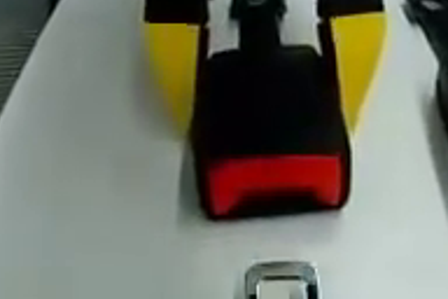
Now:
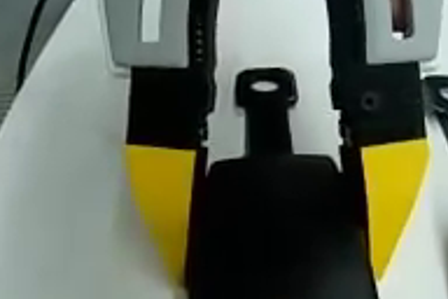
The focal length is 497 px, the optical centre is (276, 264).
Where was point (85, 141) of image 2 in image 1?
[105, 47]
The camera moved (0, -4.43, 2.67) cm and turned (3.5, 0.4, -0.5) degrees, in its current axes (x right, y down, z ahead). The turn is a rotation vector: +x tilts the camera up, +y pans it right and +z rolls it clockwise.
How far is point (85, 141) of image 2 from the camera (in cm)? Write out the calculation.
Match in image 1: (105, 47)
Lens distortion: too large to triangulate
Estimated depth ≈ 21.1 cm
